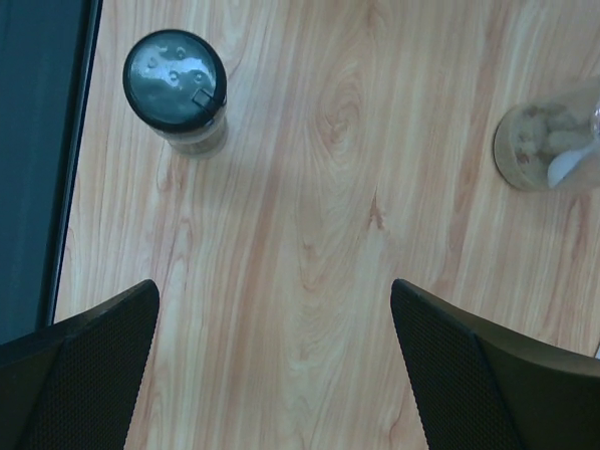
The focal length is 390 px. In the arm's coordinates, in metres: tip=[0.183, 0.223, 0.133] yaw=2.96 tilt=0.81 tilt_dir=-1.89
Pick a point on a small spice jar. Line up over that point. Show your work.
Small spice jar: pixel (174, 72)
Going straight down, the gripper lands at: (251, 258)
Gap right in the picture ≈ -0.038 m
Gap up in the picture ≈ 0.086 m
Picture right, in the arm's axes = (cos(yaw), sin(yaw)) = (cos(2.96), sin(2.96)) = (-0.984, 0.181)
Picture up, in the arm's axes = (-sin(yaw), cos(yaw)) = (-0.181, -0.984)
Move = gap right · picture right + gap up · picture up = -0.038 · (-0.984, 0.181) + 0.086 · (-0.181, -0.984) = (0.022, -0.092) m
New position = tip + move = (0.183, 0.223) + (0.022, -0.092) = (0.205, 0.131) m
Length of the move = √(0.022² + (-0.092)²) = 0.095 m
Lined up before moving (within 0.02 m)? 0.095 ≥ 0.02, so no
